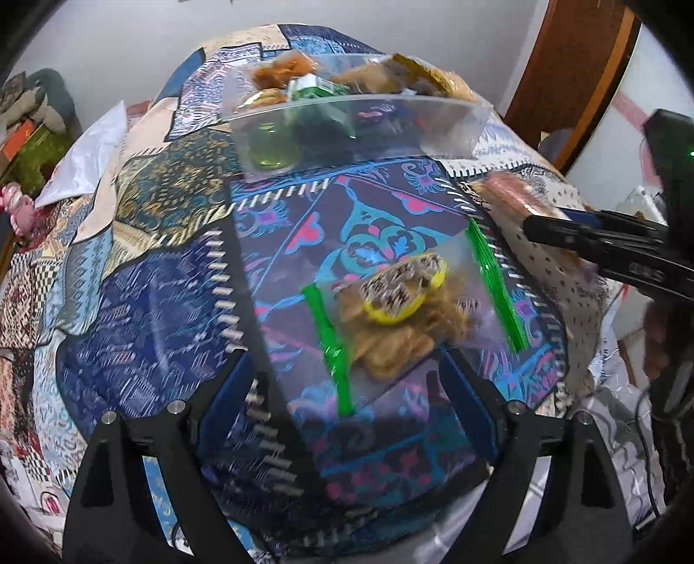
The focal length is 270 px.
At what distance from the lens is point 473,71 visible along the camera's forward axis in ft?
4.313

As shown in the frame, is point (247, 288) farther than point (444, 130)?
No

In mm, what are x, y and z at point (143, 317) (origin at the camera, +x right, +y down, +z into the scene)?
(-150, 28, 154)

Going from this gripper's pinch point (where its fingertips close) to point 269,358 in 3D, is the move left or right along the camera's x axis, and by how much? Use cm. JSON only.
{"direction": "left", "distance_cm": 4.3}

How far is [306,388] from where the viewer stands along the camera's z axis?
0.438ft

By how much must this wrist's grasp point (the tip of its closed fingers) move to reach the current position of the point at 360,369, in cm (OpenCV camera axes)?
(0.7, 1.3, 0.5)

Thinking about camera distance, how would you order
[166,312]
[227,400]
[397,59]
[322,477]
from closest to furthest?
[227,400] → [322,477] → [166,312] → [397,59]

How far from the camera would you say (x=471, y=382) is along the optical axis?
83 mm

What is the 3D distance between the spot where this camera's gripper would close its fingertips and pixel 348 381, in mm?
19

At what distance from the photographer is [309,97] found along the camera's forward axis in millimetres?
170

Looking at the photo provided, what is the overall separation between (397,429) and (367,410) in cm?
2.0

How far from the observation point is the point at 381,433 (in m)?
0.123

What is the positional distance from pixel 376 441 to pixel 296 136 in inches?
8.50

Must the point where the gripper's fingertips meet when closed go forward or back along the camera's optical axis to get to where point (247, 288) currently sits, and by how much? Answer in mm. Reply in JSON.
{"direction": "forward", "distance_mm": 30}

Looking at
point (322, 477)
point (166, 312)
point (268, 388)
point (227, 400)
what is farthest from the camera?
point (166, 312)

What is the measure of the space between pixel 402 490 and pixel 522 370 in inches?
4.11

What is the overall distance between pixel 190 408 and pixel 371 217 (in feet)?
0.550

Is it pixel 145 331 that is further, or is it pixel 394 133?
pixel 394 133

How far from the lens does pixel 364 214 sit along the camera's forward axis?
19.4cm

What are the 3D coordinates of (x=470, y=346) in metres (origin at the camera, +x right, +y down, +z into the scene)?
(0.074, 0.039, 0.144)

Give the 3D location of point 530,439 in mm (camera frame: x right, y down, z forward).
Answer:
(52, 45, 52)

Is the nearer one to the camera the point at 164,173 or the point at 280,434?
the point at 280,434

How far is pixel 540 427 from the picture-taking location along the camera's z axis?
5.5 cm

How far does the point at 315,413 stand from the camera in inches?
5.02

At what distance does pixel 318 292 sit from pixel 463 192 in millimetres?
164

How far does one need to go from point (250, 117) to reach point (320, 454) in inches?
8.54

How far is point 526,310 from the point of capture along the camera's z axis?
15.9 centimetres
